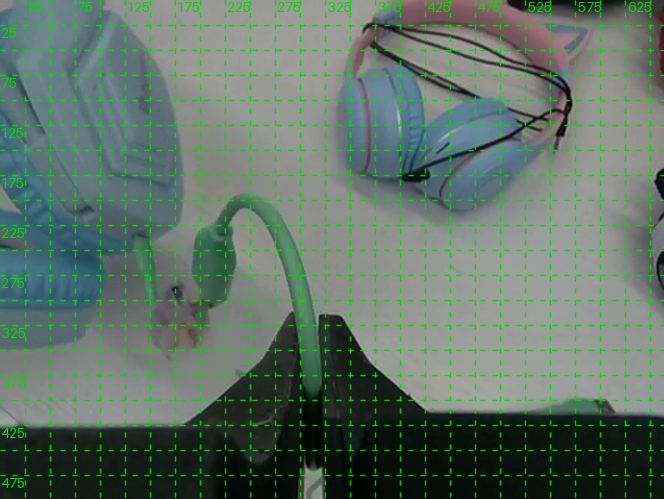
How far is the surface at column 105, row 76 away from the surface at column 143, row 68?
around 3.3 centimetres
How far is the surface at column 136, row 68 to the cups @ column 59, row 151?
around 5.8 centimetres
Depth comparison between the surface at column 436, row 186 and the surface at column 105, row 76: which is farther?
the surface at column 436, row 186
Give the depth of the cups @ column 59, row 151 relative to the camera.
around 21.8 centimetres
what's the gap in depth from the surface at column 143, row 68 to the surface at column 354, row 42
around 19.8 centimetres
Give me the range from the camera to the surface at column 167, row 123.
around 26.2 centimetres
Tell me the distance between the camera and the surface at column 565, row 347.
around 41.7 centimetres
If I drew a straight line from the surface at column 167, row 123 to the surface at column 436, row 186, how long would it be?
around 20.8 centimetres
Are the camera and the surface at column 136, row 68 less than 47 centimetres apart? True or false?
true
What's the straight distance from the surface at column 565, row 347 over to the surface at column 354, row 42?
around 28.1 centimetres
